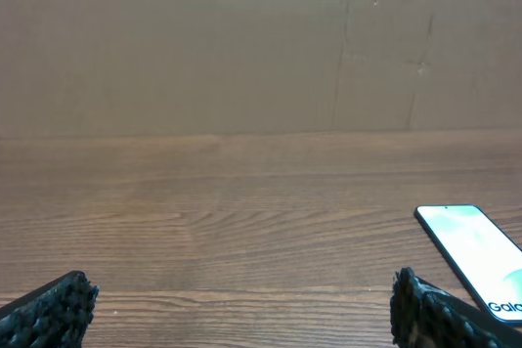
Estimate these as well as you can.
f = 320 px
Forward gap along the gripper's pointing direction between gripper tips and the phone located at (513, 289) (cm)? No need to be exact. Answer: 14 centimetres
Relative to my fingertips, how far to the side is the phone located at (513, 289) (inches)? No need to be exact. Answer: 9 inches right
